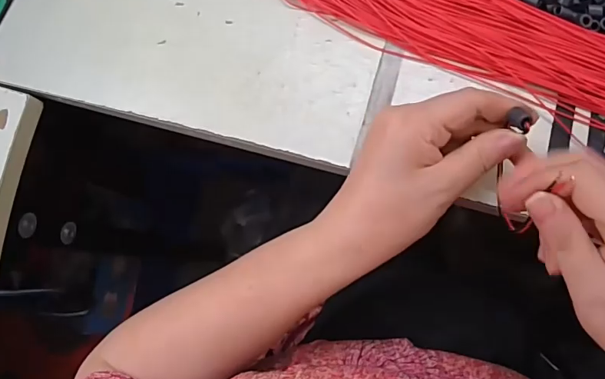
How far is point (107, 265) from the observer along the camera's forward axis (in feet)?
2.79

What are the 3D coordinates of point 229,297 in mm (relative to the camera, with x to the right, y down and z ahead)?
(-47, 68, 291)

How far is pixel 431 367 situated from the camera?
1.038 ft

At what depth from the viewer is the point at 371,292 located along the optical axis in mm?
387

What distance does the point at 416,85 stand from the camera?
0.32m

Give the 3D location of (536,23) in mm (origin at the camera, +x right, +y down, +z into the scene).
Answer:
(166, -122, 296)

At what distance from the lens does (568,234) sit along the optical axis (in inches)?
7.63

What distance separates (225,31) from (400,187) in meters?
0.21

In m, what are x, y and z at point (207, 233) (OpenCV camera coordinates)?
(-0.213, 0.097, 1.038)

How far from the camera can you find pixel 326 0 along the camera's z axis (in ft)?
1.10

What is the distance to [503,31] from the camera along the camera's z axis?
299 millimetres

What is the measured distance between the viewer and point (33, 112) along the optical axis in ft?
1.35

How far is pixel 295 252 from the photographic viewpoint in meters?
0.28
